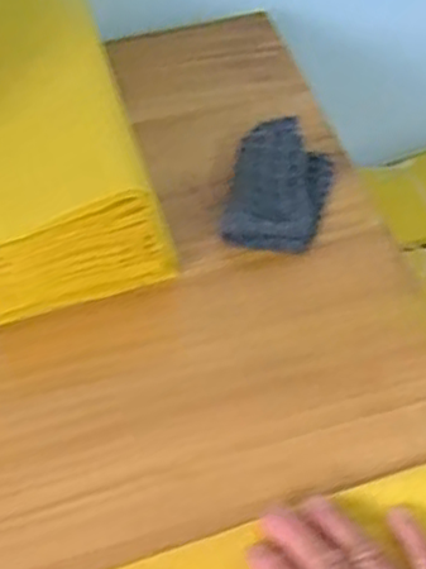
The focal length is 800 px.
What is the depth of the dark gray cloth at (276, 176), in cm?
58.8
